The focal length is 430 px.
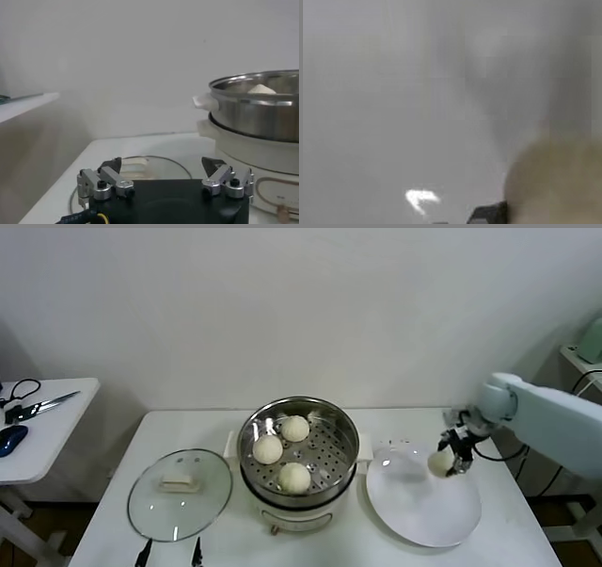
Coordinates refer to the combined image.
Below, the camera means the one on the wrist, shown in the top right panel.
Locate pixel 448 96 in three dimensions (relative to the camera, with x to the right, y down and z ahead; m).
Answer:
(-0.002, -0.011, 0.329)

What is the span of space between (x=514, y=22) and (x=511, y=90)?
0.166 ft

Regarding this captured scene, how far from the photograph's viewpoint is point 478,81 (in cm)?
32.7

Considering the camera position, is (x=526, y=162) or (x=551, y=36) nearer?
(x=526, y=162)

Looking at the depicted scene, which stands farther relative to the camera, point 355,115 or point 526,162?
point 355,115

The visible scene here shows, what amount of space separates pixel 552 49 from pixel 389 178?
0.154 meters

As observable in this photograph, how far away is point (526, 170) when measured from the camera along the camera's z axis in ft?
0.737

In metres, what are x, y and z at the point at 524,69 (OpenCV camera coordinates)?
(0.055, -0.032, 0.324)

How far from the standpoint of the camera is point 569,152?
0.220 meters

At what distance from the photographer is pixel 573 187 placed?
8.49 inches

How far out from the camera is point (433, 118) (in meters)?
0.331

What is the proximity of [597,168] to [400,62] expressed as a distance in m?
0.173

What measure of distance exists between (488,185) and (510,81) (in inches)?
3.15

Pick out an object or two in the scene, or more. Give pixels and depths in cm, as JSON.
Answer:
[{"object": "plate", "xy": [393, 103], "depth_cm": 33.3}, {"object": "baozi", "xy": [572, 194], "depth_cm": 21.5}]

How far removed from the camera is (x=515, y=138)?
1.066 feet

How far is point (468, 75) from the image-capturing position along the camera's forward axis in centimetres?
32.8

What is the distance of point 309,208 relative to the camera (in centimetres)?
34.1
